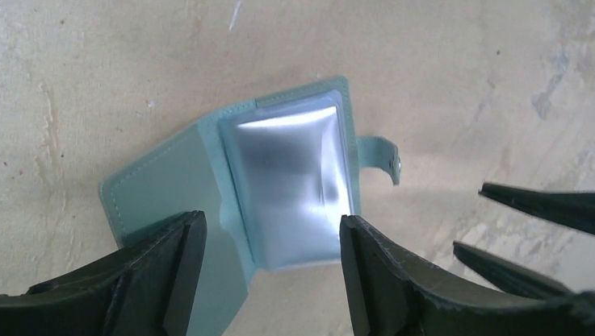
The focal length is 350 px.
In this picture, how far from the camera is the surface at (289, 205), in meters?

Maybe 0.191 meters.

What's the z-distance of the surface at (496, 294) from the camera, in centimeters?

Close to 6.9 centimeters.

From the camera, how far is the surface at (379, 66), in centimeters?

21.9 centimeters or so.

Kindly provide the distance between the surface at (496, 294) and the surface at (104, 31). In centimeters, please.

My estimate is 16.9 centimeters.

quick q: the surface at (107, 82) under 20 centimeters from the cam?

Yes

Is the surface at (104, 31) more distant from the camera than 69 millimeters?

Yes

